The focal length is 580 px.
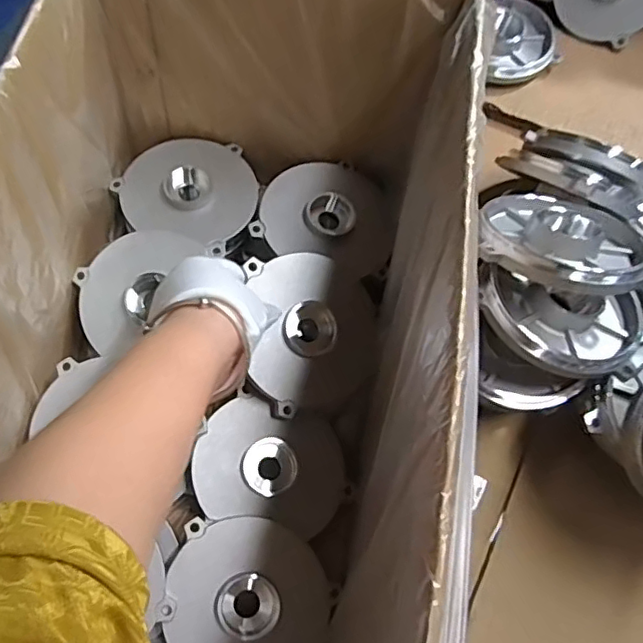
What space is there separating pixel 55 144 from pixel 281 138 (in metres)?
0.20

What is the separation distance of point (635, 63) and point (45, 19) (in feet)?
1.99

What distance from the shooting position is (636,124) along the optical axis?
2.137ft

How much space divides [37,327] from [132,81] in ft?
0.71

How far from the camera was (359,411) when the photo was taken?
17.78 inches

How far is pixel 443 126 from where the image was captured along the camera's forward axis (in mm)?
362

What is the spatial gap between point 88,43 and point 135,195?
0.12 meters

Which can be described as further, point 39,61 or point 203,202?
point 203,202

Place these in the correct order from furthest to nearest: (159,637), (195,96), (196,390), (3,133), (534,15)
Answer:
(534,15) → (195,96) → (159,637) → (3,133) → (196,390)

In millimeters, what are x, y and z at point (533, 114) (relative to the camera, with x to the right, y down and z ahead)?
(206, -203, 644)

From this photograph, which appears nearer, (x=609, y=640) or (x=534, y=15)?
(x=609, y=640)

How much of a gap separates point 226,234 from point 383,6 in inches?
7.32

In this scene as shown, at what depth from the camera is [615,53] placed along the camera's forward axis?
0.69 meters

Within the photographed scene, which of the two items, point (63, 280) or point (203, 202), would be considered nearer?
point (63, 280)

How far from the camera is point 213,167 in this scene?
498 millimetres

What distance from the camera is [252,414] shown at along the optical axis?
419mm

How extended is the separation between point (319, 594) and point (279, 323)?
7.49 inches

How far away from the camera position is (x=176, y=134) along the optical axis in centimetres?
51.3

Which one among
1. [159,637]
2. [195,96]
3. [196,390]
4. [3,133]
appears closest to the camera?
[196,390]

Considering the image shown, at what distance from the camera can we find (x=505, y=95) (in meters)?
0.65

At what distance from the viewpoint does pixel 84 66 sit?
1.297ft

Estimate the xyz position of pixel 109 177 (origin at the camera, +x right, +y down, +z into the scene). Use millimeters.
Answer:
(-178, -118, 473)

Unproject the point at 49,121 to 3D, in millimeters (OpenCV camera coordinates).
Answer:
(-174, -126, 361)
